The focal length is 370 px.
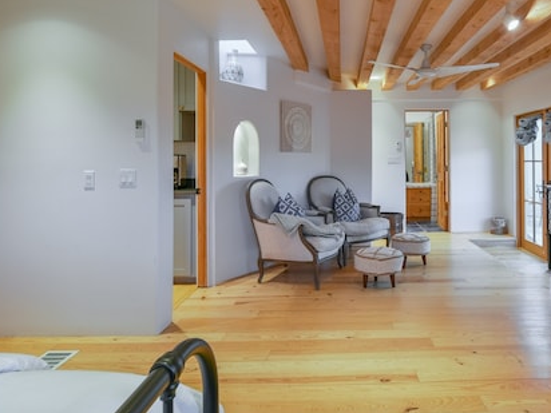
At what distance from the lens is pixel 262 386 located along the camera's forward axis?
6.95ft

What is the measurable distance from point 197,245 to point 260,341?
1.47m

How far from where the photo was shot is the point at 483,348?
7.60 feet

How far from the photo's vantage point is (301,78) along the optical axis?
4.82m

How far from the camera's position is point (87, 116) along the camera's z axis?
8.91 ft

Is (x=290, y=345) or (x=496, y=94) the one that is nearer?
(x=290, y=345)

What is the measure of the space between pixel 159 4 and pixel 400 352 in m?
2.88

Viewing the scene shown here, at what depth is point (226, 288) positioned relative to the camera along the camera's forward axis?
3.79 metres

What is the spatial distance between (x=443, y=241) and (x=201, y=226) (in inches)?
148

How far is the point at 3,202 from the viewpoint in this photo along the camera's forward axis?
2.84m

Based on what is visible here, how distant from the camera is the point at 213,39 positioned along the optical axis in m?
3.60

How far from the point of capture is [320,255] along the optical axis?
144 inches

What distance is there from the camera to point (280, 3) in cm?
270

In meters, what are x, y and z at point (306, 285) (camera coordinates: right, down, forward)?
(0.34, 0.78, 3.77)

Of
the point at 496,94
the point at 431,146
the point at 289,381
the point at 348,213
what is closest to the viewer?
the point at 289,381

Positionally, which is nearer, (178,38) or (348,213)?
(178,38)

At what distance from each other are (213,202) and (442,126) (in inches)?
193

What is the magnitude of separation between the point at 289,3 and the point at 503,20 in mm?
1940

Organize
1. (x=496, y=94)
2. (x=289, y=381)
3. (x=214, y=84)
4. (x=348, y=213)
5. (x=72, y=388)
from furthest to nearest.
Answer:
(x=496, y=94) > (x=348, y=213) > (x=214, y=84) > (x=289, y=381) > (x=72, y=388)

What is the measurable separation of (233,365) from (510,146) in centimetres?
543

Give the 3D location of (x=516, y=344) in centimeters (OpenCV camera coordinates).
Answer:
(161, 91, 234)

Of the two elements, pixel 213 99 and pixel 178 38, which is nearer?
pixel 178 38

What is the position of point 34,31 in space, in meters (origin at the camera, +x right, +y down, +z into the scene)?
(-1.64, -1.22, 2.69)
